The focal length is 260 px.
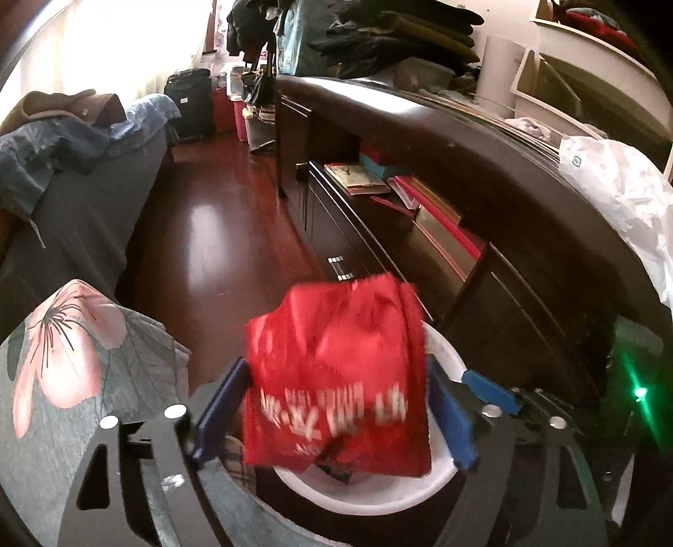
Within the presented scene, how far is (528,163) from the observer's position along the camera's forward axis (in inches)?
6.04

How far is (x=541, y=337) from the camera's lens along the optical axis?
184 mm

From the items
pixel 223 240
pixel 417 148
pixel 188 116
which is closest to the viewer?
pixel 417 148

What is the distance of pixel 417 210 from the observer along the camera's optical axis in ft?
1.706

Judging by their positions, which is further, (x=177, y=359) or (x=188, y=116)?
(x=188, y=116)

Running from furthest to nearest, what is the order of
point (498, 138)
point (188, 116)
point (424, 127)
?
point (188, 116)
point (424, 127)
point (498, 138)

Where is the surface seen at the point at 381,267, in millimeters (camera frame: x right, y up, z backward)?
(88, 38, -462)

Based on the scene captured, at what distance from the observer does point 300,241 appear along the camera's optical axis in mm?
1050

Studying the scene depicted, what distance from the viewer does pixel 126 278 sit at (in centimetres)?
74.6

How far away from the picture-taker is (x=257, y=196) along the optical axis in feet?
4.151

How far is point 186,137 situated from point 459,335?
8.442 ft

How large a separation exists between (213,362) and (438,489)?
0.691 m

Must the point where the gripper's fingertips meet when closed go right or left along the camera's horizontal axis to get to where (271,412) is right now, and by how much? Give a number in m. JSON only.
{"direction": "left", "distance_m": 0.027}

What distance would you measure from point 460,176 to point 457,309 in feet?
0.536

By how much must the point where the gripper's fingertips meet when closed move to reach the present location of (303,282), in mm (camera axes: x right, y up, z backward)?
(-105, 59, -780)

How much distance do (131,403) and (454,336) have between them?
37.5cm

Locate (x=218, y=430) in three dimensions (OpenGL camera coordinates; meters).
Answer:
(-0.042, -0.052, -0.077)

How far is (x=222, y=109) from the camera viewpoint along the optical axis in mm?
1783

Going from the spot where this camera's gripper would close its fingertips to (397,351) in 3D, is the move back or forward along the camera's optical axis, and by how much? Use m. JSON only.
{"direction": "back", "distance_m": 0.031}

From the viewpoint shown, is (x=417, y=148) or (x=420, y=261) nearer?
(x=417, y=148)

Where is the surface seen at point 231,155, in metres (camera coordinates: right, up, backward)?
(-0.768, 1.006, -1.646)

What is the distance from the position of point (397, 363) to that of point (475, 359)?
0.251m

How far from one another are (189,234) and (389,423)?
3.930ft

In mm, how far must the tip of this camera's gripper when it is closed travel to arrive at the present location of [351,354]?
29

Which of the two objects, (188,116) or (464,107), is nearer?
(464,107)

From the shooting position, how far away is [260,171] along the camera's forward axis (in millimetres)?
1468

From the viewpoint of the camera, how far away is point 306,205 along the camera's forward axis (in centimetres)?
82.2
